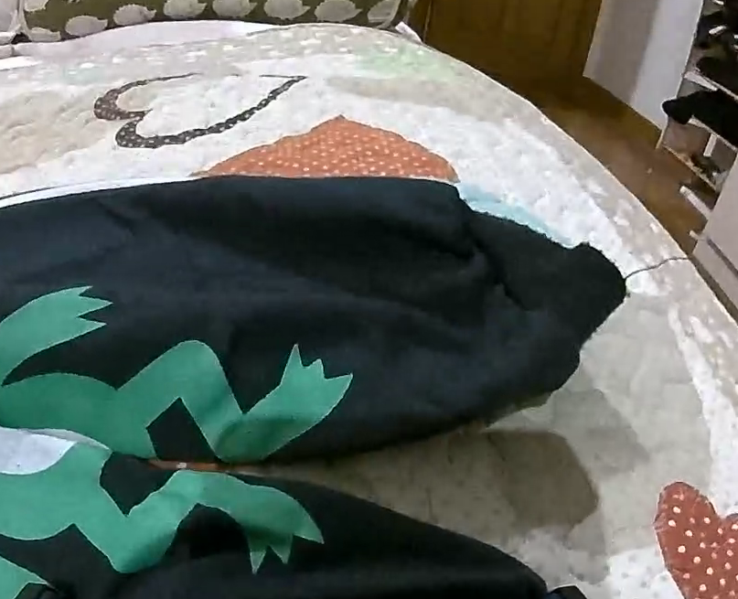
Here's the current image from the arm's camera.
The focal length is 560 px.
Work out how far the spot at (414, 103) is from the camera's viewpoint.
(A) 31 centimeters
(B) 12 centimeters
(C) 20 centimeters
A
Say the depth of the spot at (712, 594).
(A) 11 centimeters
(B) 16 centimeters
A
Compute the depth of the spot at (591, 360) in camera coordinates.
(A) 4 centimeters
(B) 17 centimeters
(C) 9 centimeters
B
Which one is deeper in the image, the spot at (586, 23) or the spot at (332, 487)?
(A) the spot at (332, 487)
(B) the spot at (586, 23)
B
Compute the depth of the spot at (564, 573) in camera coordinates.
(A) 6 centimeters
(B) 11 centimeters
B
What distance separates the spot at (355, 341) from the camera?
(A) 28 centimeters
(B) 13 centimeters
B
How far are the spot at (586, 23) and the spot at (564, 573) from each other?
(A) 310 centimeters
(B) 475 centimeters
A
